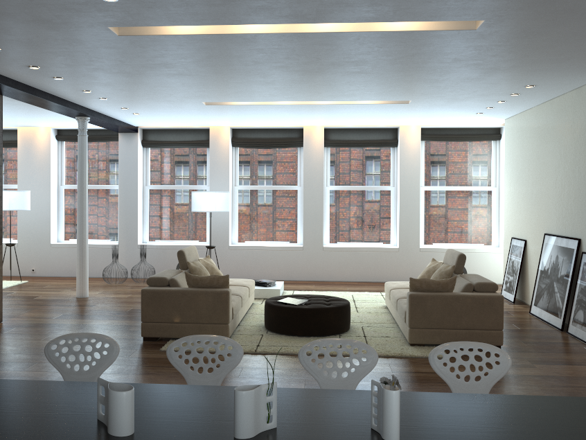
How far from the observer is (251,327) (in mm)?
7587

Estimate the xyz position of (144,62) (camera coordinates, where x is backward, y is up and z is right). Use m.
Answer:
(-6.20, 1.62, -1.52)

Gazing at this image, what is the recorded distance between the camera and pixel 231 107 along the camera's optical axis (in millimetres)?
9366

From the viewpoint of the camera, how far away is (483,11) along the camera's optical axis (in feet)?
14.9

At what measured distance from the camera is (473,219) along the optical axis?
39.8ft

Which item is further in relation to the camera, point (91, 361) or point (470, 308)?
point (470, 308)

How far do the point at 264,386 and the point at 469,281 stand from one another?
202 inches

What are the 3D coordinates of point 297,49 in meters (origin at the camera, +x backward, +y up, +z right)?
(-5.69, 1.59, 0.04)

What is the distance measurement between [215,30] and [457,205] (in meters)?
8.10

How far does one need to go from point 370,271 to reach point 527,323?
13.5 feet

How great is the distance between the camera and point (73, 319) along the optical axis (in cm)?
801

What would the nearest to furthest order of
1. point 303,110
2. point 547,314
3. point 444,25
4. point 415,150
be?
point 444,25, point 547,314, point 303,110, point 415,150

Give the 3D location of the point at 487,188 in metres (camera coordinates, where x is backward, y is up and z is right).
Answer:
(-12.09, 0.62, 3.79)

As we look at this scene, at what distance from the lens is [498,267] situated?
465 inches

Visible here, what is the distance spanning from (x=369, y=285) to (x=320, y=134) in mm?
3031

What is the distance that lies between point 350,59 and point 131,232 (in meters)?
7.33

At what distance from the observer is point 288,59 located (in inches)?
241

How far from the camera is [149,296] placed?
683cm

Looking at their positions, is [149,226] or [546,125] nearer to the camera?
[546,125]

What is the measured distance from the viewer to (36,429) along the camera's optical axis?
231 centimetres

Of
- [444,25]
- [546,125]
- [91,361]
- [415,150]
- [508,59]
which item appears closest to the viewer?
[91,361]

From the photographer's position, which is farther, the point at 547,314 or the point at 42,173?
the point at 42,173

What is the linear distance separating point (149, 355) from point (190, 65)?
303 centimetres
